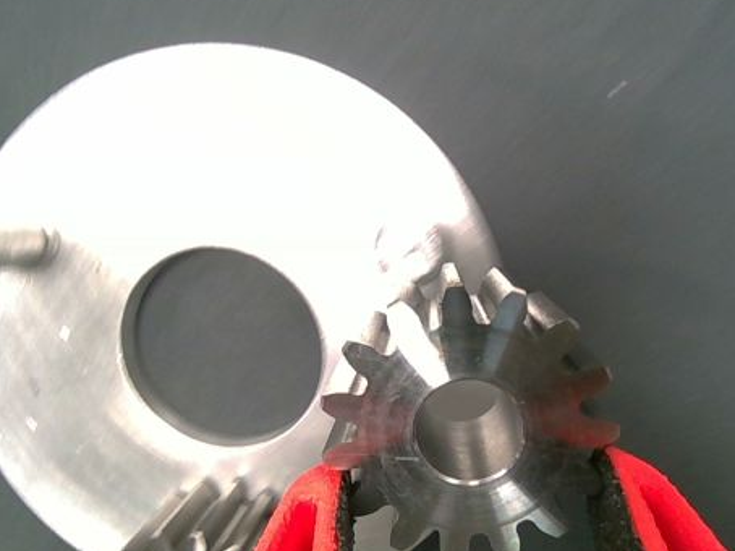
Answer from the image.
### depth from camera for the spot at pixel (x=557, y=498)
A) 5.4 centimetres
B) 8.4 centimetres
B) 8.4 centimetres

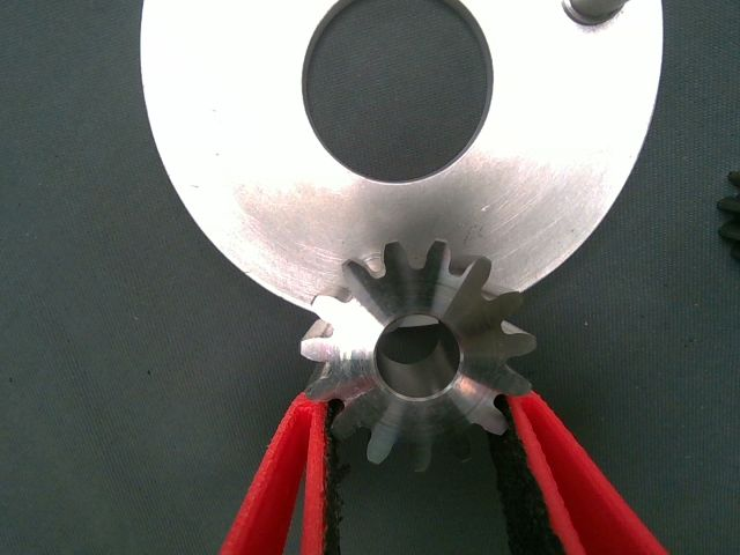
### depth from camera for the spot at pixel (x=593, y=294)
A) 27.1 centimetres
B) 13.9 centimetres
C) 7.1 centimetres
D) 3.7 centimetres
B) 13.9 centimetres

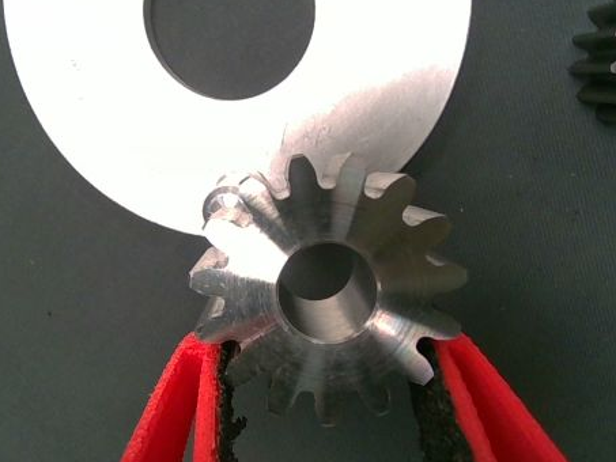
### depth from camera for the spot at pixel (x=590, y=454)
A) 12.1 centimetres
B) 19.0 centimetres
B) 19.0 centimetres

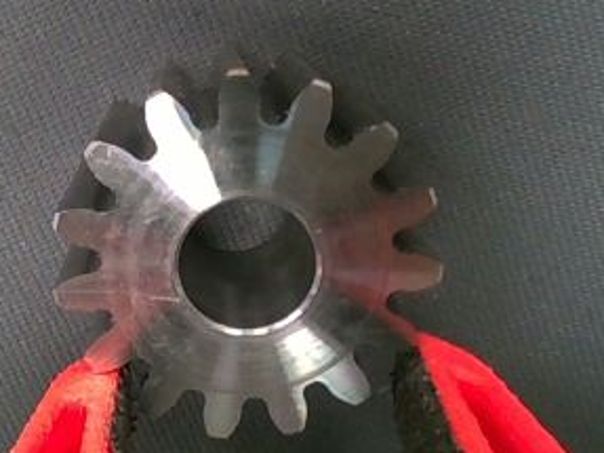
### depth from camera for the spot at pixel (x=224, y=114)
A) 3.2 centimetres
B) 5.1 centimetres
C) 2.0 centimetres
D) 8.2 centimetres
D) 8.2 centimetres

